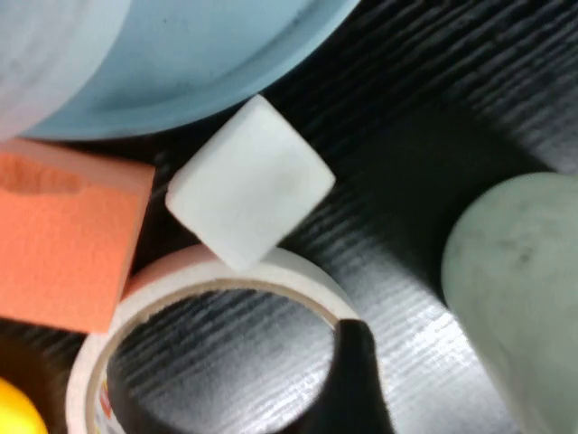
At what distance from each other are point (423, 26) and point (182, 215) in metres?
0.091

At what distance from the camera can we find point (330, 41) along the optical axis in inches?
6.36

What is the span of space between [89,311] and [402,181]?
101mm

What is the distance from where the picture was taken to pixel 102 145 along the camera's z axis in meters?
0.160

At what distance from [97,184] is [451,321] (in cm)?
12.4

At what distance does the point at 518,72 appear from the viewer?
0.176 m

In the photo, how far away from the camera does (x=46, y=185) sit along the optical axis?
0.439 feet

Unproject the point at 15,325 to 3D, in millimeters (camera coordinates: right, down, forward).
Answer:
(-84, 31, 168)

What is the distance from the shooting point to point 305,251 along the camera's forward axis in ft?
0.578

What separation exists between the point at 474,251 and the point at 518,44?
6.6 centimetres

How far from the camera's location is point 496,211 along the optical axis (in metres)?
0.165

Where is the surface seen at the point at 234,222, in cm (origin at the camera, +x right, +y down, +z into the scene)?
(-1.5, 0.0, 14.1)

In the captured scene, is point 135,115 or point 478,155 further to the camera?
point 478,155

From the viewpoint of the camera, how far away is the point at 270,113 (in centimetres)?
13.8

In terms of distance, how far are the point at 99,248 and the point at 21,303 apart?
0.076 ft

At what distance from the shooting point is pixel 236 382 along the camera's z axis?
18.9 centimetres

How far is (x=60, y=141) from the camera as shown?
0.485 feet

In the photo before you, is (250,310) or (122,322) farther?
(250,310)

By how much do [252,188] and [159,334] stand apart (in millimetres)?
69

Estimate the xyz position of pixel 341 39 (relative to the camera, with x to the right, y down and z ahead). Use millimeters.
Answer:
(15, -54, 162)
